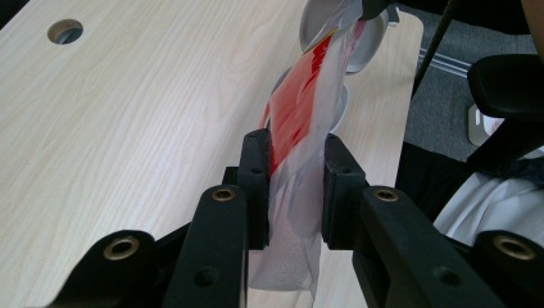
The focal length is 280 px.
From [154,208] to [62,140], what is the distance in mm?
152

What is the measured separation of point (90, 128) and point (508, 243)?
413mm

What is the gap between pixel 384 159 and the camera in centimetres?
36.7

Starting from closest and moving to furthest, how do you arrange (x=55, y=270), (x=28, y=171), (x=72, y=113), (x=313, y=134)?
1. (x=313, y=134)
2. (x=55, y=270)
3. (x=28, y=171)
4. (x=72, y=113)

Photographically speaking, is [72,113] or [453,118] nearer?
[72,113]

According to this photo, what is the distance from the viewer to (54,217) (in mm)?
313

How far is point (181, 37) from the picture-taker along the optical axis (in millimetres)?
419

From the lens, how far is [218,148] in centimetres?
35.7

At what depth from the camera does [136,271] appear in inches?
2.11

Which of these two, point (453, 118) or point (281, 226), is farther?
point (453, 118)

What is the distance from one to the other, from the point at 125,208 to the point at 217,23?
302 millimetres

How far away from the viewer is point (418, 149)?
1.555 feet

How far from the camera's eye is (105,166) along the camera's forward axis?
0.34 meters

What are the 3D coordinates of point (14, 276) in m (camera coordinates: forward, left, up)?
(0.289, 0.268, -0.127)

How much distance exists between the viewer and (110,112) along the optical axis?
14.41 inches

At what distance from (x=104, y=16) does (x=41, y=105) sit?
168mm

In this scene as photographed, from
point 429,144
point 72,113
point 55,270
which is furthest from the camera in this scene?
point 429,144

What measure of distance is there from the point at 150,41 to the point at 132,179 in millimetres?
213

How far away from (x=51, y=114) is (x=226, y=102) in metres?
0.23

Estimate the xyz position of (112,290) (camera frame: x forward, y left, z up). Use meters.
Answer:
(0.049, 0.028, -0.024)

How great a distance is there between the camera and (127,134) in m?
0.36

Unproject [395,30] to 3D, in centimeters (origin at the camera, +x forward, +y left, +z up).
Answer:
(45.5, -20.4, 20.4)
